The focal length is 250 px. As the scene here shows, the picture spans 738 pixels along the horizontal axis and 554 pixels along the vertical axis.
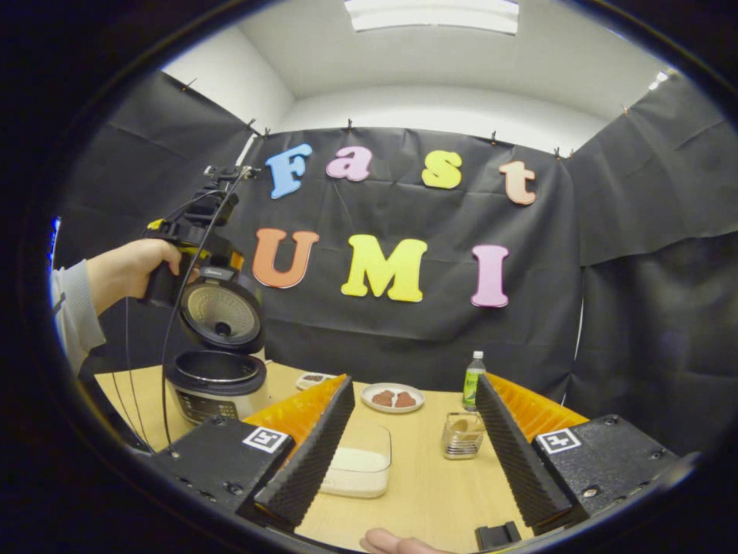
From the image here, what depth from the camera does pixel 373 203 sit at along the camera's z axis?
1.123 metres

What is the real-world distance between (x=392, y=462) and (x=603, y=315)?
1000 mm

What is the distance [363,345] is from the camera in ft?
3.273

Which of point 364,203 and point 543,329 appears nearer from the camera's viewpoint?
point 543,329

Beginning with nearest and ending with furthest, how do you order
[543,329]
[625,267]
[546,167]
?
[625,267] → [543,329] → [546,167]

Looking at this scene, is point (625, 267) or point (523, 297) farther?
point (523, 297)

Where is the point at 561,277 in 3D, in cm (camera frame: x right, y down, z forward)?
(86.3, -0.4, 87.5)

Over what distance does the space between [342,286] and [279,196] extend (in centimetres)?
58.7

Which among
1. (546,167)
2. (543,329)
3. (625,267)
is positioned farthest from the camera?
(546,167)

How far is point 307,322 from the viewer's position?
1.014 m

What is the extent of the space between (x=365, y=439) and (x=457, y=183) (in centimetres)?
122.6

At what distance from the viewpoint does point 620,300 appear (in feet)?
1.868

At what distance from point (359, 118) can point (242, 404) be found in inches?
69.07

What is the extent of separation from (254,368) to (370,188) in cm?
100.1

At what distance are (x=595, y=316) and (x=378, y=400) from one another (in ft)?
3.153

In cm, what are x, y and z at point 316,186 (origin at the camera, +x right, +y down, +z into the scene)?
(-27.6, -50.0, 113.4)

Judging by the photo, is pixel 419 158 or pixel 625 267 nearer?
pixel 625 267

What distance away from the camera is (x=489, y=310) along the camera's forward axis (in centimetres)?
93.6

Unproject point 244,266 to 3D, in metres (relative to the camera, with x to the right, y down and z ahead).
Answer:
(-0.566, -0.055, 1.009)

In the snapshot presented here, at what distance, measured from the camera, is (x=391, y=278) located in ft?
3.464

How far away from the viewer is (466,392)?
63.2 cm

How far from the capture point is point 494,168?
3.549ft

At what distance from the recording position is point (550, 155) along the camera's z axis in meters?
1.046
